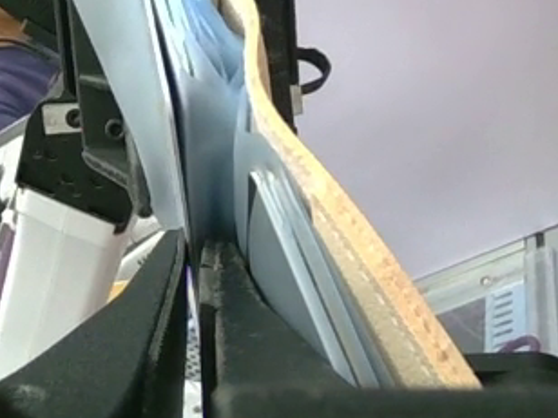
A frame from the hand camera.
Input: In this picture, how far from the camera is point column 214, row 303? (in cm) Round it.
Output: Approximately 11 cm.
Input: For my depth test, please say which of point column 377, row 96 and point column 76, row 142 is the farther object.
Output: Point column 377, row 96.
Input: What is the depth value of point column 337, row 353? (in cm) Round it.
Output: Approximately 9 cm.
Input: Tell me whether point column 448, row 158 is closer to the camera than point column 221, row 0. Reply YES or NO.
Output: NO.
Input: From this vantage point, how far off is point column 182, row 122? (in cm) Round it.
Output: Approximately 12 cm.
Input: In three-dimensional space, how far apart are point column 377, row 96 and point column 214, row 303? (in cm) Round it.
Output: Approximately 60 cm.
